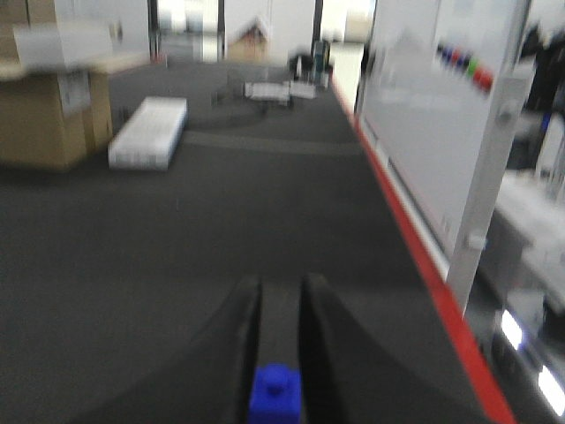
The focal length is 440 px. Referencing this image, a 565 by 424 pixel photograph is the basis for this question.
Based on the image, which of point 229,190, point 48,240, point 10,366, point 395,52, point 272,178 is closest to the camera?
point 10,366

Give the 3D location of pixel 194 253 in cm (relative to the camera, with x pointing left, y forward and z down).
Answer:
(15.0, 74.8, 9.6)

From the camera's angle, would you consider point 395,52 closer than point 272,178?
No

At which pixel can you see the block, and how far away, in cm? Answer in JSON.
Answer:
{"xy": [275, 393], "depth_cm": 39.2}

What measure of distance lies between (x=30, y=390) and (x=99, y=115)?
0.862 metres

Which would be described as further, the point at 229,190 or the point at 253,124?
the point at 253,124

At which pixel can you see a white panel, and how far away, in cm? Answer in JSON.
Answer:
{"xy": [424, 116], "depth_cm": 95.7}

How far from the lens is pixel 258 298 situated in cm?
11.1

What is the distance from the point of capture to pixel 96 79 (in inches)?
45.40

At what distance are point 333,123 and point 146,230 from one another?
3.324 feet

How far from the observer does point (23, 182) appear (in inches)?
38.28

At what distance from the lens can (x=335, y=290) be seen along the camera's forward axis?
2.185 ft

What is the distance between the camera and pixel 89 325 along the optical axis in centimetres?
57.2

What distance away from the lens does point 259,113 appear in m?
1.720

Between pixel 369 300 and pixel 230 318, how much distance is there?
1.930 feet

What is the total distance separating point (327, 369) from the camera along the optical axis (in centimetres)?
8.0

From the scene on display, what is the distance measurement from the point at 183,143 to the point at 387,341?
92.2 cm

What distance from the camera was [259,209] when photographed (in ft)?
3.008

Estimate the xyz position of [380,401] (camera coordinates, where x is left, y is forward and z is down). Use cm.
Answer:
(-1.5, 6.6, 3.1)
